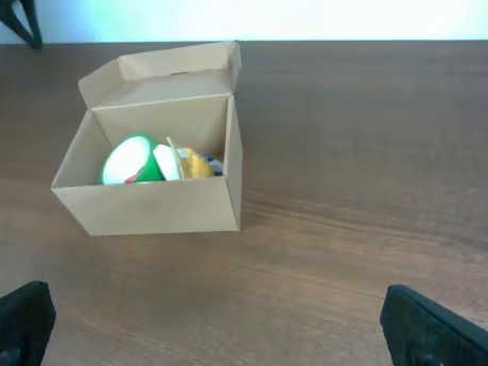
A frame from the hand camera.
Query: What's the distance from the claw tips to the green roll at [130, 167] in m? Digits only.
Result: 0.338
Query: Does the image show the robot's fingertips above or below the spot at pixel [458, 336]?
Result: above
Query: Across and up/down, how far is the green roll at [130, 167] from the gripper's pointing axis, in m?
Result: 0.107 left and 0.096 down
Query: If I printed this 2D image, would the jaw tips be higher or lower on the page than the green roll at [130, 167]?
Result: lower
